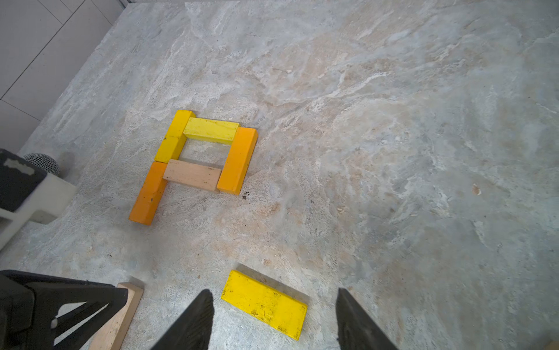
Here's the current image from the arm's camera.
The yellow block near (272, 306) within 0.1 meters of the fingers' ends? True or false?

false

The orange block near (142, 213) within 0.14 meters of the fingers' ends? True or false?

false

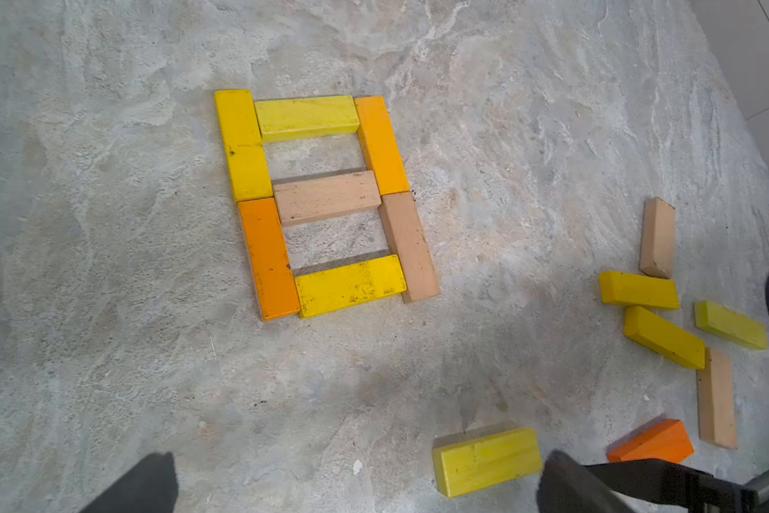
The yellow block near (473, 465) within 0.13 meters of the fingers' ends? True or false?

false

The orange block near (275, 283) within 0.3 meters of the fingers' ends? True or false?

true

